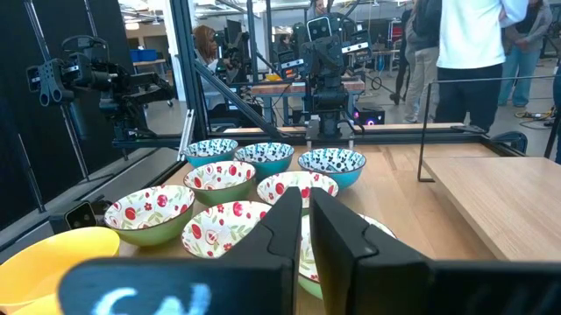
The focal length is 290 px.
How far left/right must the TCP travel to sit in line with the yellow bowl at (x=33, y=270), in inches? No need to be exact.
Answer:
left by 11
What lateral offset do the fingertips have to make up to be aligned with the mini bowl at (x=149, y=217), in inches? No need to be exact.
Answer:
left by 8
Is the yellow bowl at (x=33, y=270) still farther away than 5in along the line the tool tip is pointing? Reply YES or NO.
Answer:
YES
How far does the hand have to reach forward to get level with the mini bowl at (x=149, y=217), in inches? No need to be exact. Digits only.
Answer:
11
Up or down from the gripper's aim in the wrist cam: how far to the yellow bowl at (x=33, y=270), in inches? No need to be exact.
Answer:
down by 7
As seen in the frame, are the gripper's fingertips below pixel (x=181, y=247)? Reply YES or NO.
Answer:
NO
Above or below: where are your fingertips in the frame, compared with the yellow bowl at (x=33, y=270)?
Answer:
above
